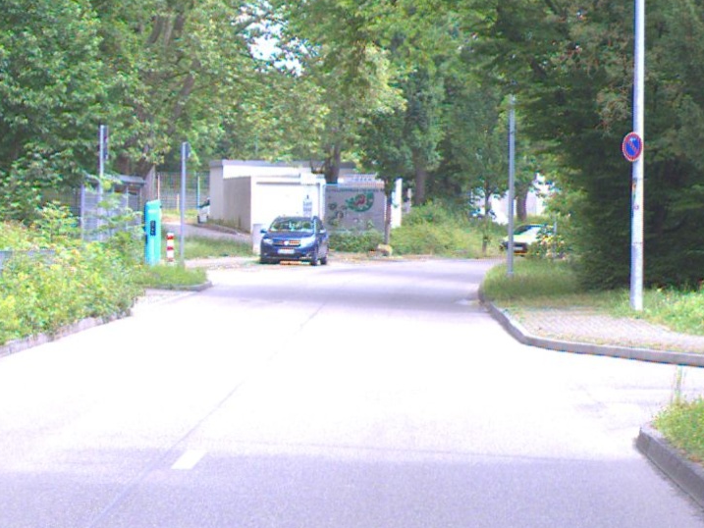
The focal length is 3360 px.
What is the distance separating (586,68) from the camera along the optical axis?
211 ft

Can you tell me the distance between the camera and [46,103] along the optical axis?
2898 inches

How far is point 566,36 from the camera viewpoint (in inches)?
2534

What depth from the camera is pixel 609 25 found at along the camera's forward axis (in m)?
59.6

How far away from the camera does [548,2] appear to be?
64934 millimetres

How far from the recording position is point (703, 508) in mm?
17392

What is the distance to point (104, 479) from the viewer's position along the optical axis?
18201mm

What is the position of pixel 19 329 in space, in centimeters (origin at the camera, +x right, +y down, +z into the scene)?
(-320, 62, 3238)

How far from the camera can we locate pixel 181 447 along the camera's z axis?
68.1ft

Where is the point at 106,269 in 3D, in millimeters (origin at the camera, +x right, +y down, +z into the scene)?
(-3011, 60, 41386)

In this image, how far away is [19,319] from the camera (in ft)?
108

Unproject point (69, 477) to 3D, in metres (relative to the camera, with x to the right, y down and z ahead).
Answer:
(-1.53, 1.15, 18.26)
